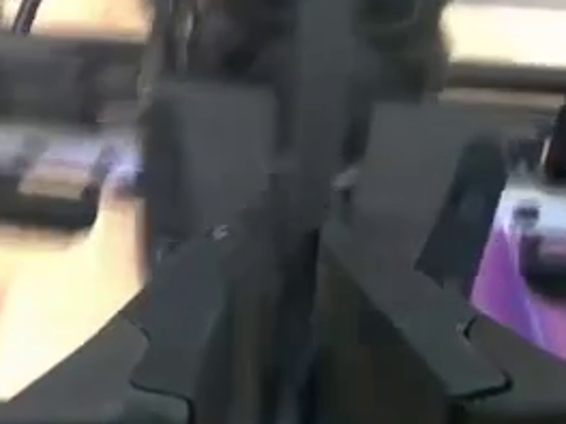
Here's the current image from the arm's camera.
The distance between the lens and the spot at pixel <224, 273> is 87 mm.
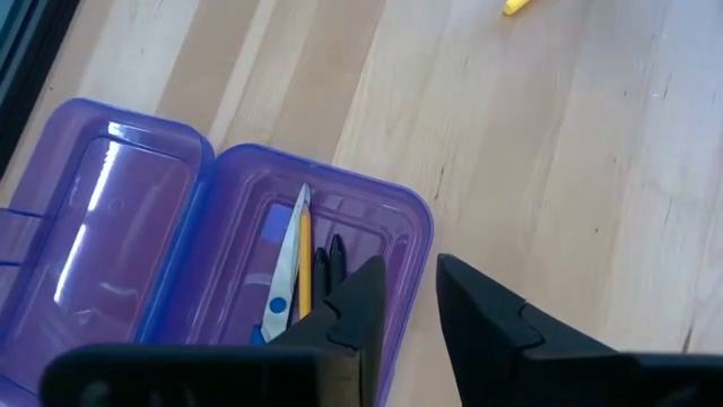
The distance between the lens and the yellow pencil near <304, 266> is 246 mm.
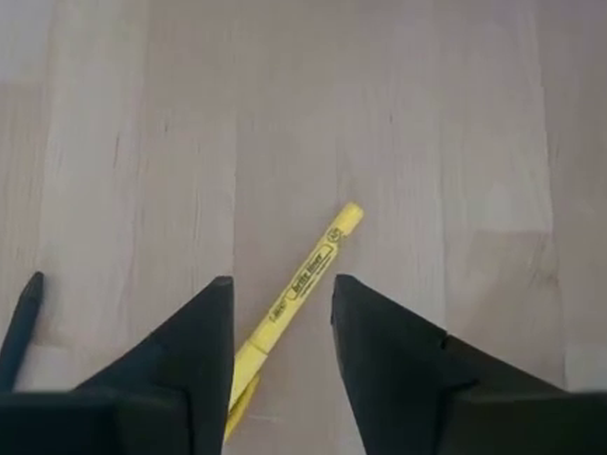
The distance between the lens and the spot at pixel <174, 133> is 210 mm.
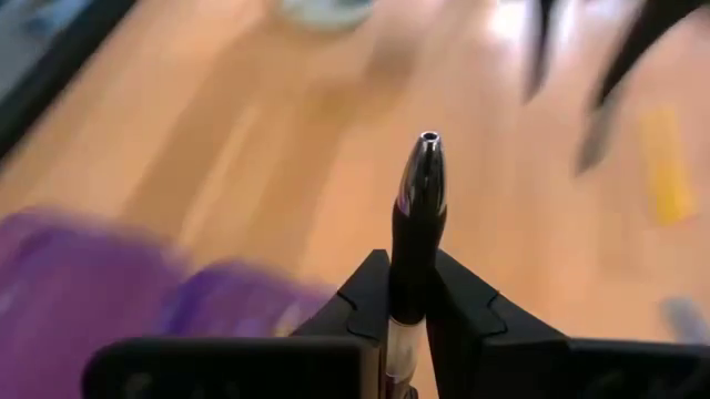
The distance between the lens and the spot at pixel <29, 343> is 233 mm.
